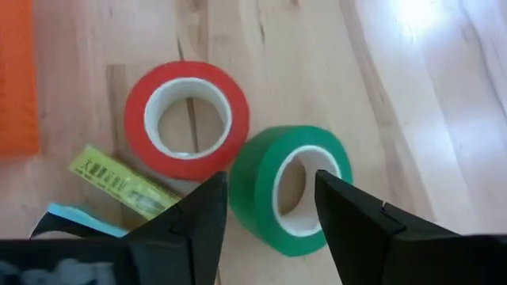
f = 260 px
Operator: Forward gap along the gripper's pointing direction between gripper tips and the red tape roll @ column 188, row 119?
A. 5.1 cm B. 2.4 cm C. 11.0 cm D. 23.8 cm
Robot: A
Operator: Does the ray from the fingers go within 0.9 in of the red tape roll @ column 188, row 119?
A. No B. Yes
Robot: A
